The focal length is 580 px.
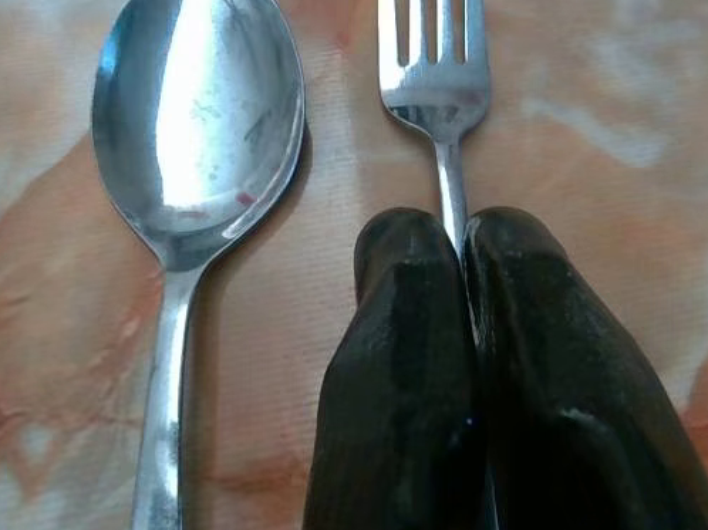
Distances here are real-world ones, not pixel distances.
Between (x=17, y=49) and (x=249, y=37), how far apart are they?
50 millimetres

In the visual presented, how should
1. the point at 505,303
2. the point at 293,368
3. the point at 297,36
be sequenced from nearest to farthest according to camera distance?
the point at 505,303, the point at 293,368, the point at 297,36

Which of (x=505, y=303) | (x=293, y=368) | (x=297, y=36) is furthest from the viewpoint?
(x=297, y=36)

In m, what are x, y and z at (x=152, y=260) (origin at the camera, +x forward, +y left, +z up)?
(0.104, 0.036, 0.001)

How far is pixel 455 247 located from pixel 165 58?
0.241ft

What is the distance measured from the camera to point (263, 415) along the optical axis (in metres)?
0.098

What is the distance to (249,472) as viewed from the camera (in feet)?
0.305

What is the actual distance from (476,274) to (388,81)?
0.164ft

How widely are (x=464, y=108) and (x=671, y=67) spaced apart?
0.048 metres

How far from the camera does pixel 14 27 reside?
12.5 centimetres

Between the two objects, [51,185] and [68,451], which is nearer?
[68,451]

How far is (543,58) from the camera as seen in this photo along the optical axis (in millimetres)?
120

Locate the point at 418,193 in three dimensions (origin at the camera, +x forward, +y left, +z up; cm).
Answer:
(11.0, -1.3, 1.4)

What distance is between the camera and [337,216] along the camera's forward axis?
0.111m

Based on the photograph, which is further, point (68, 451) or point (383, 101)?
point (383, 101)

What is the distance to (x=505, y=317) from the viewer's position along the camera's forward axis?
7.0 cm

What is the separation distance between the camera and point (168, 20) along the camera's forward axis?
0.124 metres

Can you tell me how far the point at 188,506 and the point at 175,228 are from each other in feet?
0.155

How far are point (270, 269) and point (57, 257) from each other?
0.038m

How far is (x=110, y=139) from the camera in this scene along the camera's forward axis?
11.7 centimetres

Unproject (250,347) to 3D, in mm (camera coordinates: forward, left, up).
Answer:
(103, 18, -15)

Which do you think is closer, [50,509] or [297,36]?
[50,509]

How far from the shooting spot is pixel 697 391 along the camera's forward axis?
0.093 metres
